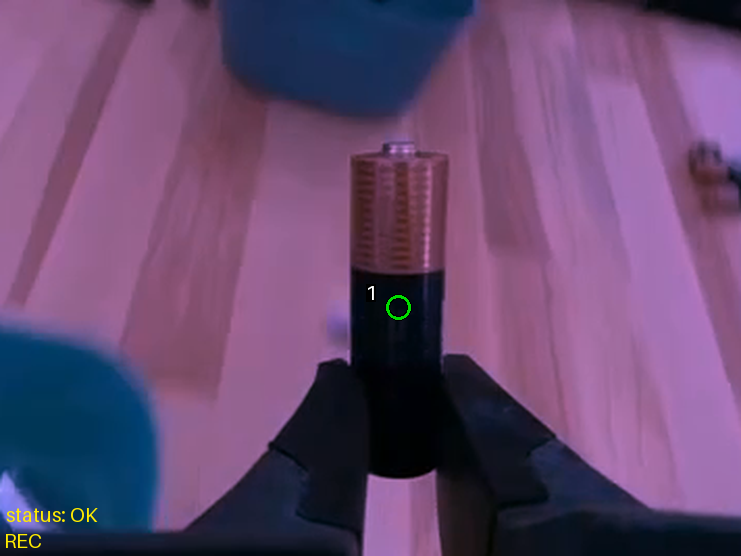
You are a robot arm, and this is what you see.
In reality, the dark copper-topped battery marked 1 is 1.3 centimetres wide.
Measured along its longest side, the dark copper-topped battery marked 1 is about 4.5 centimetres.
